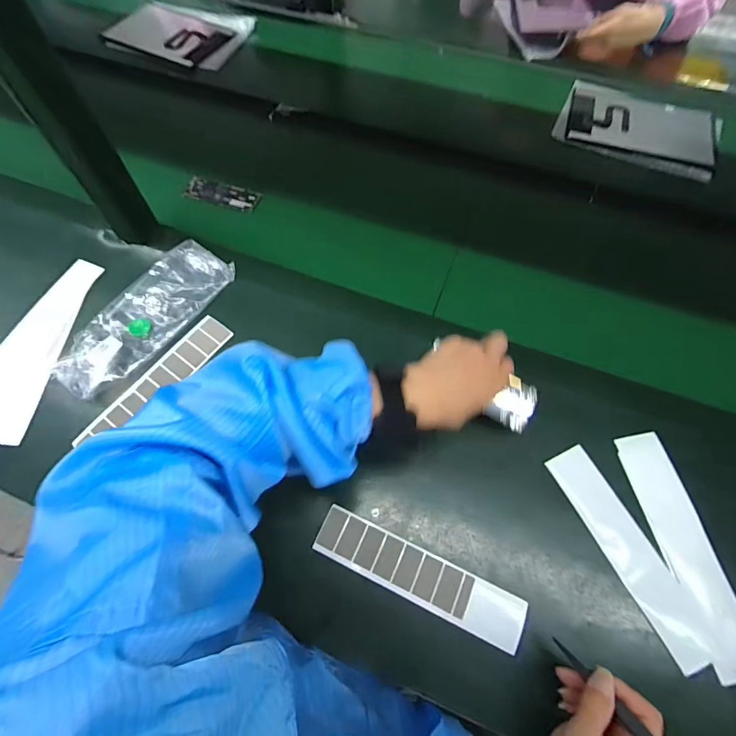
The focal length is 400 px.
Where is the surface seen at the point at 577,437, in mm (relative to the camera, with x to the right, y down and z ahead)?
(254, 84, 484)

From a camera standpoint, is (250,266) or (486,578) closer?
(486,578)

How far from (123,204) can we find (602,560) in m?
0.715

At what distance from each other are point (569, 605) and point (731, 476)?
22.8cm

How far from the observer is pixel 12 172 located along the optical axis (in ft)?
2.485

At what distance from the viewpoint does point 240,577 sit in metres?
0.250

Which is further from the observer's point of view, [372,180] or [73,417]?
[372,180]

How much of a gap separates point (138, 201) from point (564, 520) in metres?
0.665

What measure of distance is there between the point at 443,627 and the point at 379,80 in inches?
46.78

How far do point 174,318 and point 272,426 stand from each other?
32.5 cm

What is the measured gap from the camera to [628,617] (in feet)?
1.259

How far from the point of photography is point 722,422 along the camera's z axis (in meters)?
0.448

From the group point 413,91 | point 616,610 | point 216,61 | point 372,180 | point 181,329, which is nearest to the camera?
point 616,610

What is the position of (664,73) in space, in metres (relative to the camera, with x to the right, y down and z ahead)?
(0.667, -0.662, 0.894)

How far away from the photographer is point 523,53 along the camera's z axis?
82.4 cm

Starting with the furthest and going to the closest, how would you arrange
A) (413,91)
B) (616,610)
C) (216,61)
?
(413,91)
(216,61)
(616,610)

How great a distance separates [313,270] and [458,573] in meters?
0.547

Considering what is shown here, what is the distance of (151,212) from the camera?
1.862 feet

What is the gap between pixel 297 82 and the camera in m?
1.059

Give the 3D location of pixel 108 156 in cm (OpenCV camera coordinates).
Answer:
(-31.9, -26.0, 48.8)

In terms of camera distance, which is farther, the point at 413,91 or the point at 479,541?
the point at 413,91

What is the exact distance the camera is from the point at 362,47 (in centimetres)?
97.0

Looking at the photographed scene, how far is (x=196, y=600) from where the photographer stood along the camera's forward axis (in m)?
0.211
